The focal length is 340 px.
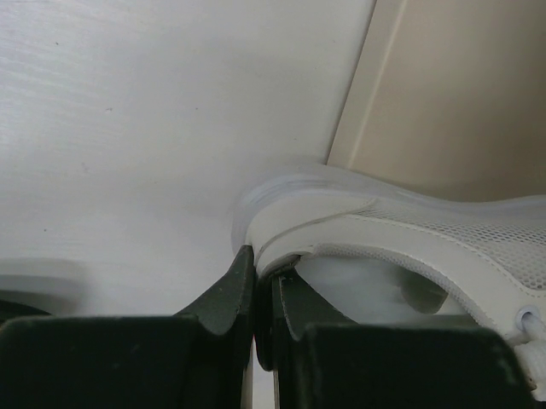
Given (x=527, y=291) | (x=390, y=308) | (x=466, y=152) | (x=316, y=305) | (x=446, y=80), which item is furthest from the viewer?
(x=466, y=152)

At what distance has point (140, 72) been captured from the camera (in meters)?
0.157

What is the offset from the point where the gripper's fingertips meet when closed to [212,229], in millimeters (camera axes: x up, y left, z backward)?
(7, 33, -55)

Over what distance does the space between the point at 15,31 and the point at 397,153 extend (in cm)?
19.3

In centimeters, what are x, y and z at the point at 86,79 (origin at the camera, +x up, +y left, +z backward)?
(5.8, 8.5, -15.1)

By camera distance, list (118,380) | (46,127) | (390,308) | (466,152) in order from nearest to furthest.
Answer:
(118,380), (390,308), (46,127), (466,152)

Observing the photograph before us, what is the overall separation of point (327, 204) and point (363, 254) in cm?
2.6

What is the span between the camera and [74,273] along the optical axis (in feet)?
0.615

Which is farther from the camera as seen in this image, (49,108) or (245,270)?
(49,108)

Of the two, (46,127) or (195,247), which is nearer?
(46,127)

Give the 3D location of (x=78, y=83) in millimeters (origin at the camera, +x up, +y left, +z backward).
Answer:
(56, 89, -151)

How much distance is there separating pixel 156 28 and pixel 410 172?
15.9 cm

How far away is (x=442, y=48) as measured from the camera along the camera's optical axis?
17.5 centimetres

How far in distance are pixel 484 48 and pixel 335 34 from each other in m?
0.083

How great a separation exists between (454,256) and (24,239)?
199 mm

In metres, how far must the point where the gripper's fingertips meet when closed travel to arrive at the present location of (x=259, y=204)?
0.022

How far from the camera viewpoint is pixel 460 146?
20.5cm

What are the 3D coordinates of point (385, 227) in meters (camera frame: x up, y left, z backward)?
(-0.007, -0.040, -0.118)

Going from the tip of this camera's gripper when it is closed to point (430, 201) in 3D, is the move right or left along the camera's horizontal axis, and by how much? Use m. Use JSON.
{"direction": "right", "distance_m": 0.075}

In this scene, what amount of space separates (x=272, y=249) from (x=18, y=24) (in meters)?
0.139

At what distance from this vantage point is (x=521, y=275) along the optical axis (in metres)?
0.110

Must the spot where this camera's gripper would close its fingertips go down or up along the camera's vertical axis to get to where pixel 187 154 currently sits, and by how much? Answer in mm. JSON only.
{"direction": "up", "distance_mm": 49}

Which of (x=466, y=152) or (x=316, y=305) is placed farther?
(x=466, y=152)

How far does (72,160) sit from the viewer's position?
0.163 m

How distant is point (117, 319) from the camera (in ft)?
0.111

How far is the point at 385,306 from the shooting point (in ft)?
0.435

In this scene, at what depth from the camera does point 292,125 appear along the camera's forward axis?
192 mm
